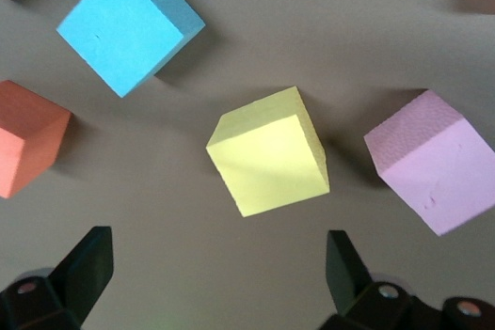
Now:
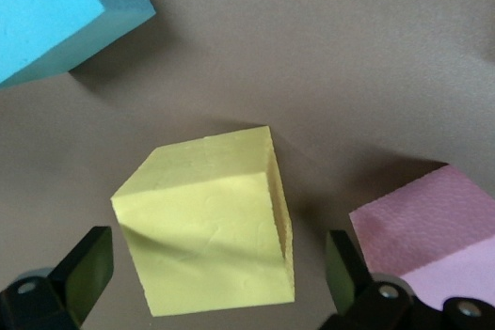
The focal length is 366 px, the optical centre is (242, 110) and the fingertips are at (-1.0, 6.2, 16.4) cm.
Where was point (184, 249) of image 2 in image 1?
[255, 171]
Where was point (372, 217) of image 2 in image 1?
[378, 135]
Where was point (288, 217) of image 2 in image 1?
[321, 146]
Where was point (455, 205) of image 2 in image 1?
[428, 115]
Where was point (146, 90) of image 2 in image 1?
[208, 77]
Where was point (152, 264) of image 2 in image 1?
[238, 184]
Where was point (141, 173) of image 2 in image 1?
[219, 130]
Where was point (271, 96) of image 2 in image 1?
[294, 65]
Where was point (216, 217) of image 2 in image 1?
[271, 148]
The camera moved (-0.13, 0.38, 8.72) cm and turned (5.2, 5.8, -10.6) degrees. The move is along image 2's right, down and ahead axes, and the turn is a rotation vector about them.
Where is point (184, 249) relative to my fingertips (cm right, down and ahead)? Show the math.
In image 1: (255, 171)
Lens distortion: small
Corrected for the turn = (255, 171) rotated by (-5.2, -5.8, 10.6) degrees = (203, 204)
Disparity in y = 204 - 249 = -45 px
Pixels from centre = 204 - 110 = 94 px
Depth = (focal length * move down - pixels from centre * move ahead) / disparity = (366 * 0.38 - 94 * 8.72) / (-45) = (139.08 - 819.68) / (-45) = -680.6 / (-45) = 15.1 cm
Right of the camera = (x - centre x) * depth / focal length = (184 - 242) * 15.1 / 366 = -2.4 cm
Down from the camera = (y - centre y) * depth / focal length = (249 - 110) * 15.1 / 366 = 5.7 cm
From the fingertips = (right, down, depth) - fingertips = (-2.4, 5.7, 15.1) - (-1.0, 6.2, 16.4) = (-1.4, -0.5, -1.3) cm
Is that point where the fingertips would close? yes
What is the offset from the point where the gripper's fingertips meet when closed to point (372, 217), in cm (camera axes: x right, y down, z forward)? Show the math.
In image 1: (378, 135)
Lens distortion: small
Corrected for the turn = (378, 135) rotated by (-5.2, -5.8, 10.6) degrees = (329, 188)
Disparity in x = 329 - 372 = -43 px
Pixels from centre = 329 - 242 = 87 px
Depth = (focal length * move right - pixels from centre * move ahead) / disparity = (366 * (-0.13) - 87 * 8.72) / (-43) = (-47.58 - 758.64) / (-43) = -806.22 / (-43) = 18.7 cm
Right of the camera = (x - centre x) * depth / focal length = (372 - 242) * 18.7 / 366 = 6.6 cm
Down from the camera = (y - centre y) * depth / focal length = (217 - 110) * 18.7 / 366 = 5.5 cm
From the fingertips = (right, down, depth) - fingertips = (6.6, 5.5, 18.7) - (-1.0, 6.2, 16.4) = (7.6, -0.7, 2.3) cm
Is that point where the fingertips would close? no
